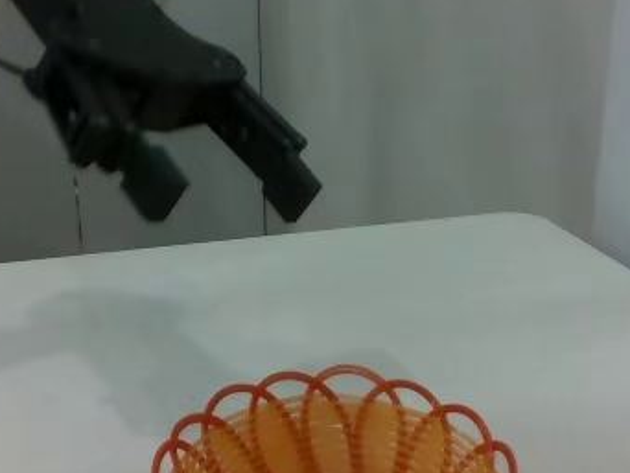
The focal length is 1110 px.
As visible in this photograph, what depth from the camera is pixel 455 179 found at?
1.088 m

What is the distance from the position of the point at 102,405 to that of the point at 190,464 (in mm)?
111

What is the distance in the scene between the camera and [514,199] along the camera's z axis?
0.981 metres

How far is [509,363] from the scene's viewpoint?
2.032 ft

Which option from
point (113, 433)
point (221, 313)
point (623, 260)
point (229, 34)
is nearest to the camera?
point (113, 433)

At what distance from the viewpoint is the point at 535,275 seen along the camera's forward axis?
745 mm

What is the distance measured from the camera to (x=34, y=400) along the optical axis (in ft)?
1.847

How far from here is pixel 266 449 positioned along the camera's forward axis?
496mm

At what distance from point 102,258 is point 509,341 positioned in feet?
0.908

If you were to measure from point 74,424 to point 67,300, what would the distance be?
0.150m

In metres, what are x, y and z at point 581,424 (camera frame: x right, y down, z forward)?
(0.133, 0.094, 0.557)

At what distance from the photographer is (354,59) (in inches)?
51.24

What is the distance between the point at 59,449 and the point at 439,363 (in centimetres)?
21.3

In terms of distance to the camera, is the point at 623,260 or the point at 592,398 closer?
the point at 592,398

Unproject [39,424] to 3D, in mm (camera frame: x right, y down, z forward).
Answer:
(-133, 91, 540)

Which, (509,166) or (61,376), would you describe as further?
(509,166)

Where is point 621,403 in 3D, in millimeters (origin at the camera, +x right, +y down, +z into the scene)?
(159, 87, 580)

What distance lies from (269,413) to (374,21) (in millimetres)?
800

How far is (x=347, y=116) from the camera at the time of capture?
1354 millimetres

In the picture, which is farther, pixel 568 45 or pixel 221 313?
pixel 568 45

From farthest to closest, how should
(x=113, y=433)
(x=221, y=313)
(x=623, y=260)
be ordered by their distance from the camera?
(x=623, y=260) > (x=221, y=313) > (x=113, y=433)

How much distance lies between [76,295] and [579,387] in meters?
0.305

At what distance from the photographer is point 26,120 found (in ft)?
5.715
